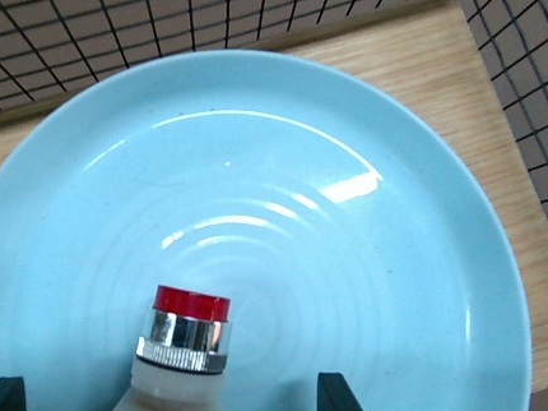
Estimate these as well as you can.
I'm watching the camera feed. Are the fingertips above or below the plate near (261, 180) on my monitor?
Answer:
Below
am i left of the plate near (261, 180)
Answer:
Yep
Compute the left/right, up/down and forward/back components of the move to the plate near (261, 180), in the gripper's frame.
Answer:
Right: 3.0 centimetres, then up: 6.8 centimetres, then forward: 1.8 centimetres
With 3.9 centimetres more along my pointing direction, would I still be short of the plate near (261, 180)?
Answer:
Nope
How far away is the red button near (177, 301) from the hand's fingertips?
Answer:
3.8 centimetres
